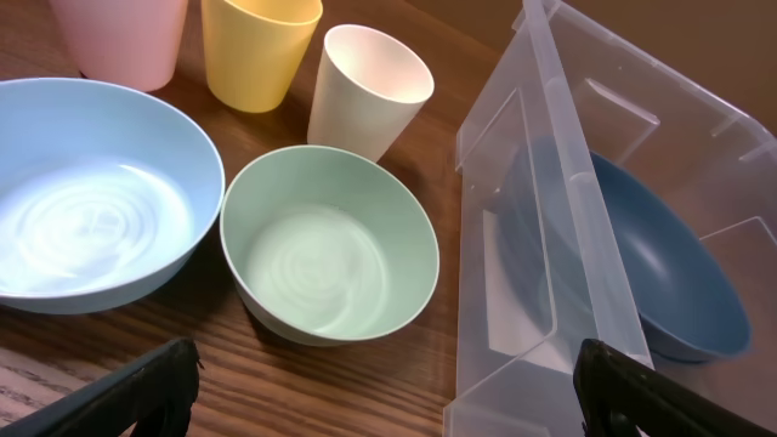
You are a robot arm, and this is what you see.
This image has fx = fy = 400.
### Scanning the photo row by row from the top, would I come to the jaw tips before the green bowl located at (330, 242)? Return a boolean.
false

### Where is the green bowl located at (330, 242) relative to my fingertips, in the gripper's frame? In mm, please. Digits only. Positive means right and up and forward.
(-38, -52, +150)

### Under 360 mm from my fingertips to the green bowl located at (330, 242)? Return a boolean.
true

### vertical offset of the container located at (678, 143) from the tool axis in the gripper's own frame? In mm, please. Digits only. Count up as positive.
-30

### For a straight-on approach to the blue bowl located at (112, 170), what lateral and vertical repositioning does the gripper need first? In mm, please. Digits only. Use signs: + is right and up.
(-155, +1)

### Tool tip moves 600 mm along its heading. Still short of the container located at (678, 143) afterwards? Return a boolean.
false

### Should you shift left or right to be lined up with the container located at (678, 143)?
right

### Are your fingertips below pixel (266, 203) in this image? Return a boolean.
true

